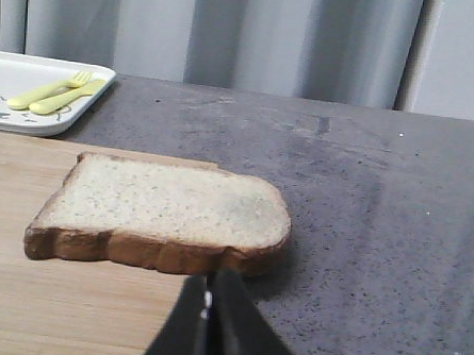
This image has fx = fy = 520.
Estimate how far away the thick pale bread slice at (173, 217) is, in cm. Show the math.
Actual size: about 13.6 cm
Edge pixels: (45, 204), (288, 229)
Size in pixels = sqrt((288 - 45)^2 + (229 - 204)^2) = 244 px
Distance from the camera = focal length * actual size / size in pixels = 520 * 13.6 / 244 = 29.0 cm
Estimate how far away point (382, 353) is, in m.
0.257
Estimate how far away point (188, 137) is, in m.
0.521
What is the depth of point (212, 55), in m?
0.747
